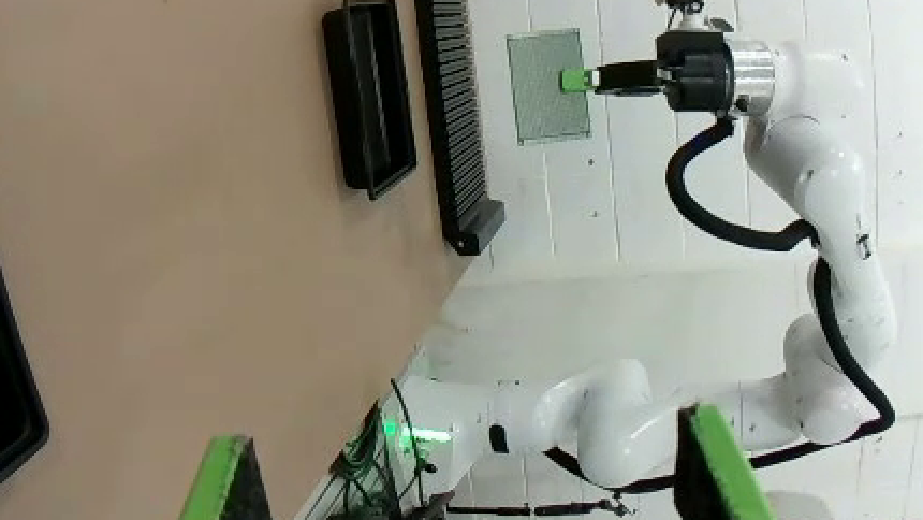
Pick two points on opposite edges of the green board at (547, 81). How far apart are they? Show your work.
Real span ≈ 11.3 cm
Endpoints: (542, 33), (555, 140)
Apparent span = √((555 − 542)² + (140 − 33)²) = 108 px
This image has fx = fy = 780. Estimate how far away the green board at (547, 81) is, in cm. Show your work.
Distance from the camera = focal length × real span ÷ apparent span = 780 × 11.3 ÷ 108 = 81.6 cm
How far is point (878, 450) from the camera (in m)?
2.12
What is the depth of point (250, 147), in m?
0.55
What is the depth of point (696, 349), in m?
2.17
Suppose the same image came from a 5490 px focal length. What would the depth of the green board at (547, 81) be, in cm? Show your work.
Distance from the camera = focal length × real span ÷ apparent span = 5490 × 11.3 ÷ 108 = 574.4 cm
